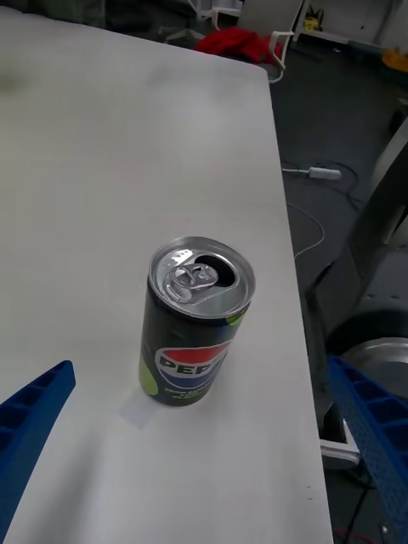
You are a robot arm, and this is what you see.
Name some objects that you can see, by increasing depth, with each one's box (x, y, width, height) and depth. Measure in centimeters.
- black pepsi can: [139, 237, 116, 169], 15.5 cm
- white power strip: [282, 167, 60, 13], 216.6 cm
- red cloth: [195, 27, 87, 37], 219.3 cm
- office chair: [159, 0, 45, 43], 350.8 cm

